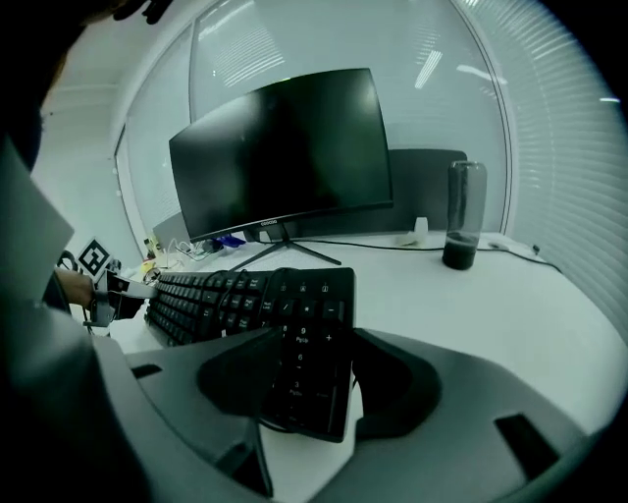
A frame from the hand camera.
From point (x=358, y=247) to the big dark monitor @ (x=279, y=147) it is 315 millimetres.
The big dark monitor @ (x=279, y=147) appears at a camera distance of 293 millimetres.
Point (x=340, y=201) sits 327 millimetres from the camera.
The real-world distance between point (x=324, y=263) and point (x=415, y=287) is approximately 199 millimetres.
